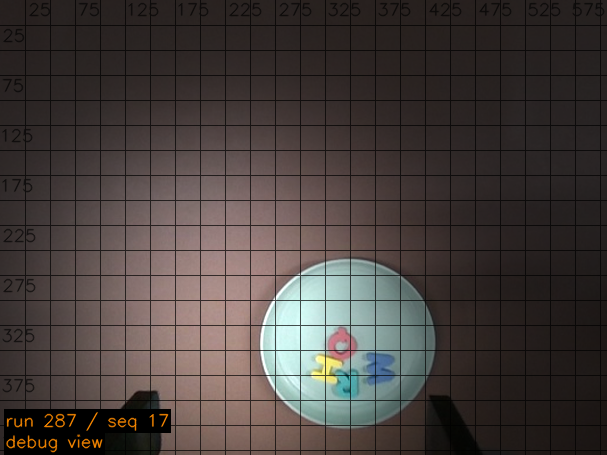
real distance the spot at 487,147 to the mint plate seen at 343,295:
23.9 centimeters
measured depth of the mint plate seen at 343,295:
52.8 centimeters
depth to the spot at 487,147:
51.7 centimeters
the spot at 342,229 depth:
52.6 centimeters
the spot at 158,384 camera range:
54.3 centimeters
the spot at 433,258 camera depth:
52.7 centimeters
